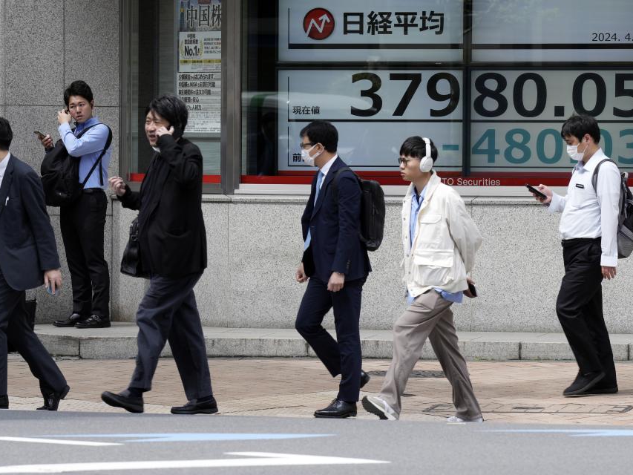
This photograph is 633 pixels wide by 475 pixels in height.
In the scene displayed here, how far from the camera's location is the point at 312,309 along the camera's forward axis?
1620cm

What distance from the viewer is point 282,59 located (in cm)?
2434

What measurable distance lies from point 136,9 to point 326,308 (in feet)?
29.9

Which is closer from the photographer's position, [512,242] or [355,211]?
[355,211]

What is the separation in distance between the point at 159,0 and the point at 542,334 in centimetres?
518

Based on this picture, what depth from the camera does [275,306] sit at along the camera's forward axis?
23.7 m

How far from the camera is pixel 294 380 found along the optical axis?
1923 cm

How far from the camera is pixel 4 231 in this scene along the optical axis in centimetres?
1561

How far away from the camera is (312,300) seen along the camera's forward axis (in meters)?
16.2

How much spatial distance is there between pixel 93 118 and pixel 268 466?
39.6ft

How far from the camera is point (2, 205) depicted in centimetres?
1564

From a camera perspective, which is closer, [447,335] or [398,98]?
[447,335]

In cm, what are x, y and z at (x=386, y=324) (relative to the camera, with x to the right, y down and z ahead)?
(62, 77, 2322)

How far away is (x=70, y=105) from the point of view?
73.9 ft

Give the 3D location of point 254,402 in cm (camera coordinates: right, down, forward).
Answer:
(-40, 108, 1717)

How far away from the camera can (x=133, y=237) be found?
1536 cm

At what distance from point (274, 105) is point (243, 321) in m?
2.08

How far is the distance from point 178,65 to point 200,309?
244cm

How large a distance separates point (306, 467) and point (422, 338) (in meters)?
4.33

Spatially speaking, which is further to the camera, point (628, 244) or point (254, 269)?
point (254, 269)

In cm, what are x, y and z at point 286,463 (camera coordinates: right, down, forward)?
(-13, 96, 1109)
